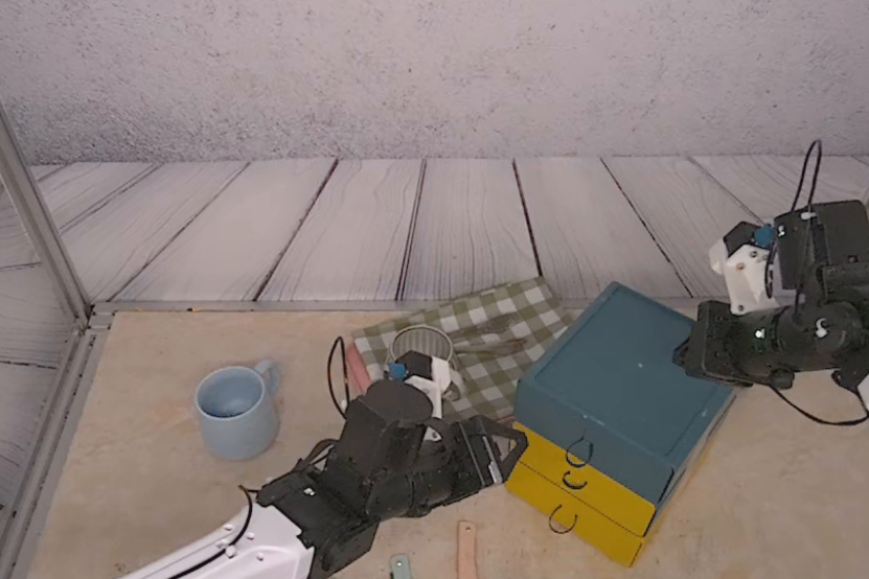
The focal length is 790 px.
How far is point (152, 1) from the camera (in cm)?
92.0
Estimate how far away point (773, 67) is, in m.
0.98
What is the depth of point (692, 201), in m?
1.13
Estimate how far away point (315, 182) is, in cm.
110.8
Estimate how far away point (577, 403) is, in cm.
82.6
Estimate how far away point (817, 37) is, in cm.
95.3
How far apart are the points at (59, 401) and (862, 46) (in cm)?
117.7
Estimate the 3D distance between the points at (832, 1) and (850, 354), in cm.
59.7
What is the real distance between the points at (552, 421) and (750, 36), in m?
0.54
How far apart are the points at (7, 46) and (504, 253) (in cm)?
70.9
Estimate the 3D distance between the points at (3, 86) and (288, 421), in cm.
55.8
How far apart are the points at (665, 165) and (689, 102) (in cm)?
9.6
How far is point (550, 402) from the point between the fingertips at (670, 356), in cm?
12.9
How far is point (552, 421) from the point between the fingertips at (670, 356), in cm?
13.5
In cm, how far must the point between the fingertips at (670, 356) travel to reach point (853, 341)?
25.9
